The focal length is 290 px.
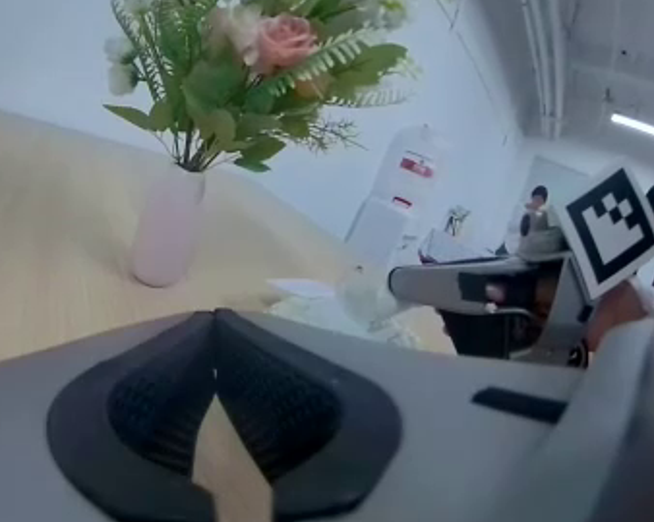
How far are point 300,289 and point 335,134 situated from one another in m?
0.159

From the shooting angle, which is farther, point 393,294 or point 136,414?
point 393,294

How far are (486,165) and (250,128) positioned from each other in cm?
376.2

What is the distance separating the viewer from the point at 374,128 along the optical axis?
149.1 cm

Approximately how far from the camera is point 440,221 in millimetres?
2897

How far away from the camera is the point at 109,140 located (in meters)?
0.609

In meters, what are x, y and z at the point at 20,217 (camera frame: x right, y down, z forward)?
(-0.313, -0.024, 0.194)

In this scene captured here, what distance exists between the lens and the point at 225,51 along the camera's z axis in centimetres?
16.2

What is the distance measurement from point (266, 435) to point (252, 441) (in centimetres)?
1.1

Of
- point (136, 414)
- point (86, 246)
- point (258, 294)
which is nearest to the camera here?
point (136, 414)

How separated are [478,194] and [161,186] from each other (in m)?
3.938

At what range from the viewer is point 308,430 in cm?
8.2

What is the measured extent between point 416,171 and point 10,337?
1.734m

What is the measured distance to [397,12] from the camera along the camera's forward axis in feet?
0.490

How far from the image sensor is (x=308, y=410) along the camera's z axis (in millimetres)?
81

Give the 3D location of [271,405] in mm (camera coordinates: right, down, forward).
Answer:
(-14, 45, 91)

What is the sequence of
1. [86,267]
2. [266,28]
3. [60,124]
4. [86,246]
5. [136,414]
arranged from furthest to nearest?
[60,124]
[86,246]
[86,267]
[266,28]
[136,414]

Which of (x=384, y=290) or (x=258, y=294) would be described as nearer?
(x=384, y=290)

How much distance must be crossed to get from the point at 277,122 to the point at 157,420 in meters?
0.198

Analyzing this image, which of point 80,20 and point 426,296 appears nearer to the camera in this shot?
point 426,296

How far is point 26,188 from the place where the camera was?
0.233 m

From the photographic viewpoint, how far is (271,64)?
165 millimetres

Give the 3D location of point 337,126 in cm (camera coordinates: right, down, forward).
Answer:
(1.6, -12.5, 26.7)
